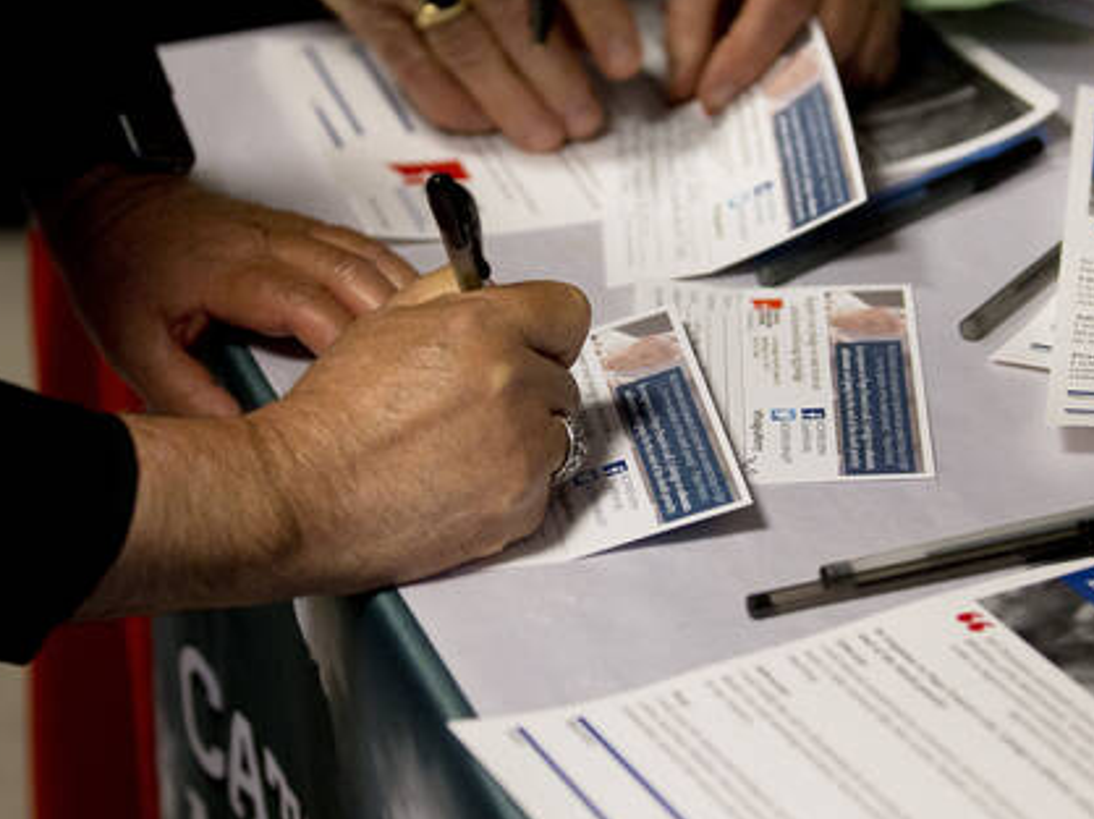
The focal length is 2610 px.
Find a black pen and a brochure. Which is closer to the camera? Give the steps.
Black pen: at (1003, 542), depth ≈ 72.6 cm
Brochure: at (812, 378), depth ≈ 79.9 cm
Depths: 72.6 < 79.9
Closer: black pen
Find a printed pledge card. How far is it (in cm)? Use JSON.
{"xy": [639, 446], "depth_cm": 77.2}
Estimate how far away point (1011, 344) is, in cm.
81.3
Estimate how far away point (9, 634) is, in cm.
70.6
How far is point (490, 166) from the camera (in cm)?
93.3
